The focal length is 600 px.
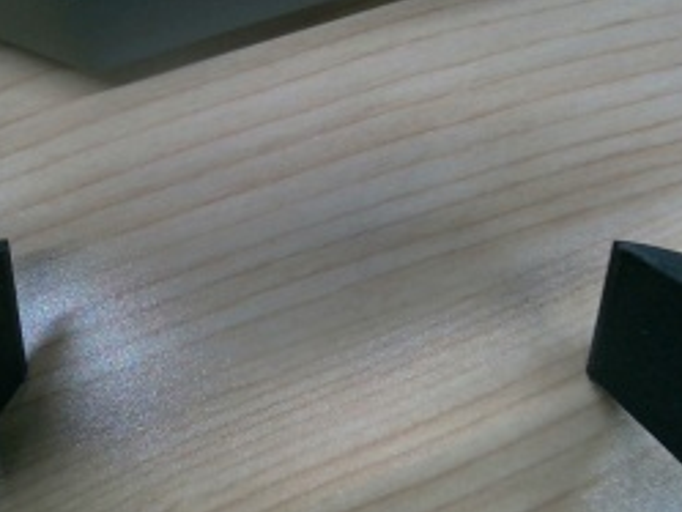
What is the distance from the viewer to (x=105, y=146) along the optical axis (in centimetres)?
13.4

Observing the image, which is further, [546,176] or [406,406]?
[546,176]

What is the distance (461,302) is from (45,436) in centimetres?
8.7

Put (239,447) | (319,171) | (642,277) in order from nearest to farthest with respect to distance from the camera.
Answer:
(642,277) → (239,447) → (319,171)

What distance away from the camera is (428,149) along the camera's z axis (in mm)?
147

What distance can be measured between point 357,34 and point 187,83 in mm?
48

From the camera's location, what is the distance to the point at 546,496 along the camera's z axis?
11.6 cm

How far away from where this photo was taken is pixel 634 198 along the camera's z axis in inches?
5.88

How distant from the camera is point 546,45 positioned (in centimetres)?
16.8

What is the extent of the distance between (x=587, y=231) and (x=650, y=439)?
4.5cm

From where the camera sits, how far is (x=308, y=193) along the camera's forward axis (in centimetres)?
13.7

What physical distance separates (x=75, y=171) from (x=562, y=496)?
120 millimetres

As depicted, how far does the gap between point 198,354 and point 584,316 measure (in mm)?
81

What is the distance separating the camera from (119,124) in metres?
0.137

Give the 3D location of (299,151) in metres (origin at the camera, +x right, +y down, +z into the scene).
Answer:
(-0.010, -0.025, 0.142)

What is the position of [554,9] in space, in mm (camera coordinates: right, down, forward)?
(59, -70, 175)

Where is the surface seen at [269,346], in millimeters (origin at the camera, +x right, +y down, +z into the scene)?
(-15, 18, 120)

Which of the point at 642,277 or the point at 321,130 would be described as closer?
the point at 642,277

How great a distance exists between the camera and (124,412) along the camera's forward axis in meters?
0.110

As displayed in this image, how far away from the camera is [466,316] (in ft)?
0.425

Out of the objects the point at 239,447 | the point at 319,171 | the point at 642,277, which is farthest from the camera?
the point at 319,171
